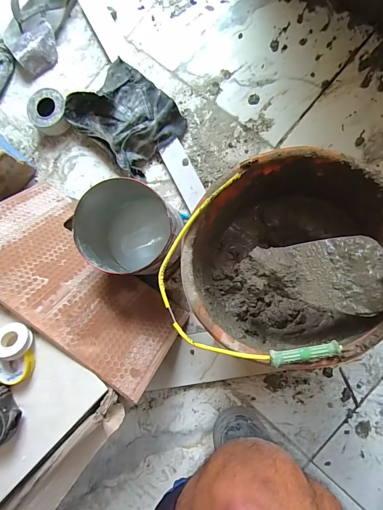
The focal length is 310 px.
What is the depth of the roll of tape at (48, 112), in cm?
63.5
